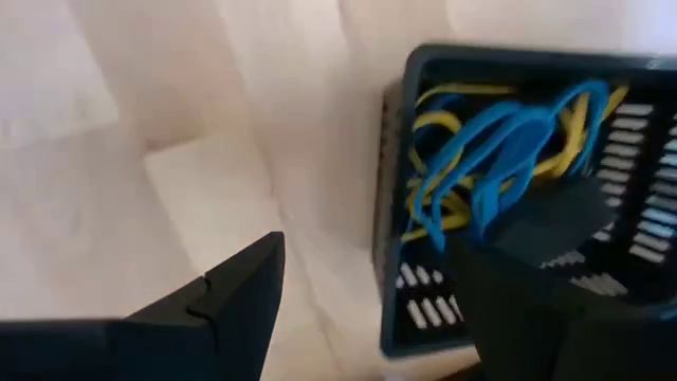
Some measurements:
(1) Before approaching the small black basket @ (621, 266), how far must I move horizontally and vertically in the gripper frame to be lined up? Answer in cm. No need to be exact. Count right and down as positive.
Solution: 14, 5
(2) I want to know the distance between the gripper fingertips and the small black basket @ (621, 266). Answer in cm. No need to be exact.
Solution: 16
